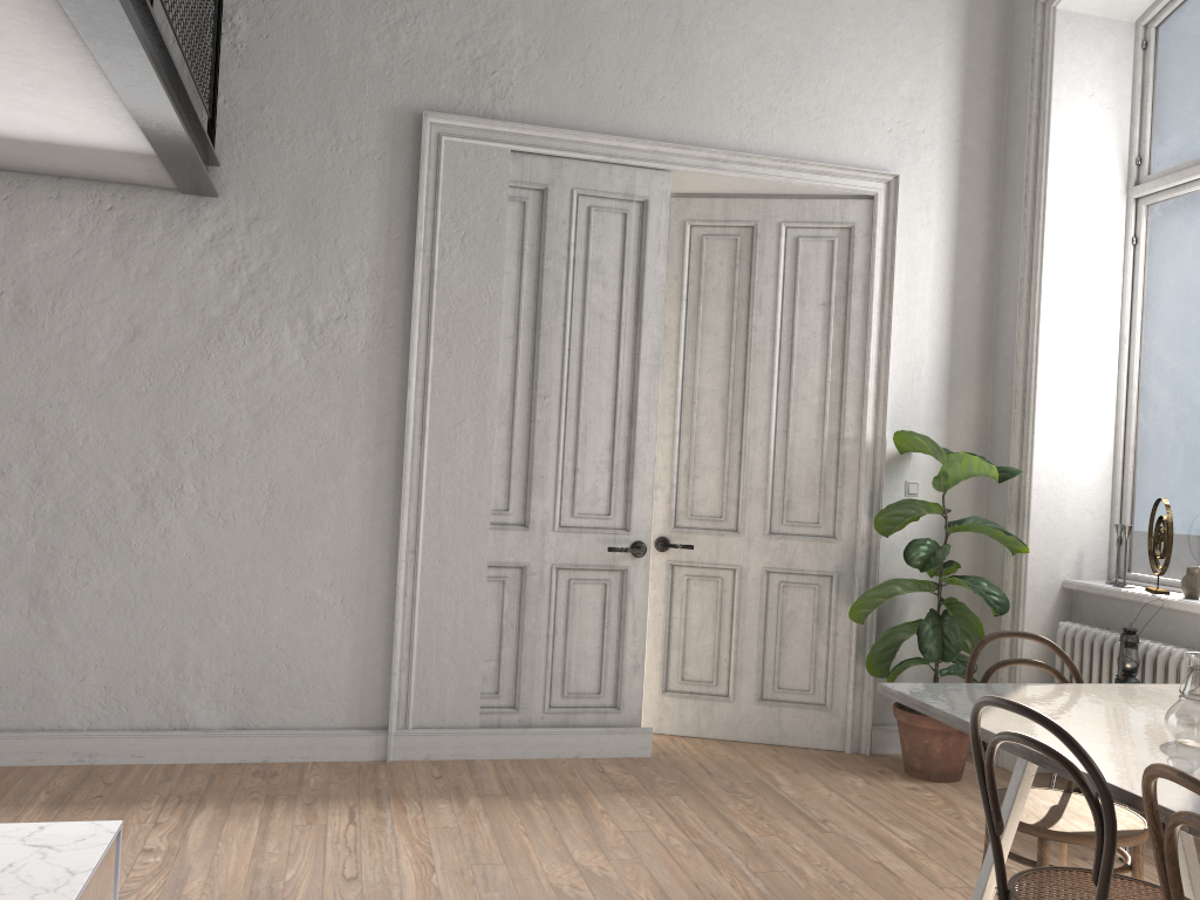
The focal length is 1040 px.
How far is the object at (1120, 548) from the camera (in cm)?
496.7
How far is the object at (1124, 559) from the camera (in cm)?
484.0
